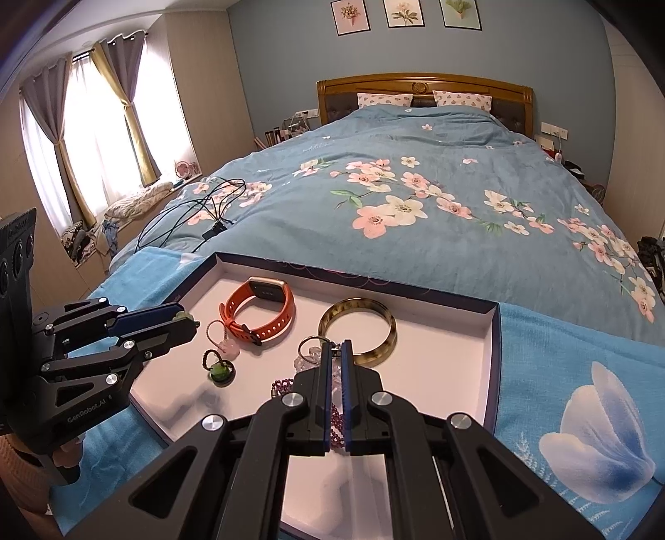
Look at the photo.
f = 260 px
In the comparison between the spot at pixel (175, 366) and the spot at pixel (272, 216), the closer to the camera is the spot at pixel (175, 366).
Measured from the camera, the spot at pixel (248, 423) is 0.07 meters away.
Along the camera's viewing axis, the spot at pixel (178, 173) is 2.02 meters out.
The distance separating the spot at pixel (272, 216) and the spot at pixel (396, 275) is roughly 0.29 meters.
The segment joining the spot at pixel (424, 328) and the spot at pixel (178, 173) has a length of 2.71 meters.
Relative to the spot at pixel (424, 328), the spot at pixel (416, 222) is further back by 0.23 meters.
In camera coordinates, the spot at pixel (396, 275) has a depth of 0.37 meters.
